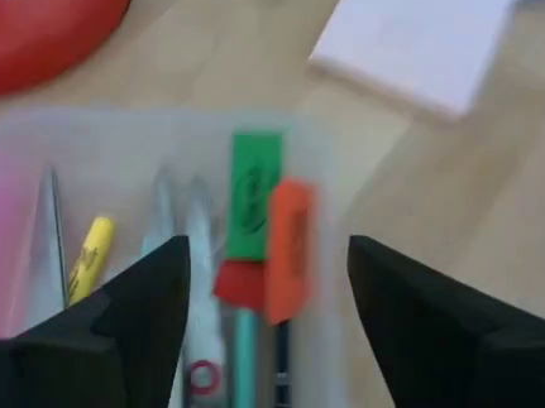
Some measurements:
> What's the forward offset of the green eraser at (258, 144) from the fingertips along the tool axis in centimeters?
around 5.4 centimeters
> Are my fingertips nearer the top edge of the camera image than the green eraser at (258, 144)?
no
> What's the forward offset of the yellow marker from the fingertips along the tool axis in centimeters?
around 3.9 centimeters
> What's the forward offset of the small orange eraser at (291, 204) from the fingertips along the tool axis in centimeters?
around 3.6 centimeters
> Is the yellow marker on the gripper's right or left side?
left
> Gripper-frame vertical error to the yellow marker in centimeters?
2.8 centimeters down
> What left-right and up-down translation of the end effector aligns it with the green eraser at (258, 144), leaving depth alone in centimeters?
0.1 centimeters left / 1.7 centimeters up
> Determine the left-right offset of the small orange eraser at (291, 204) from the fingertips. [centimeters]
1.0 centimeters right
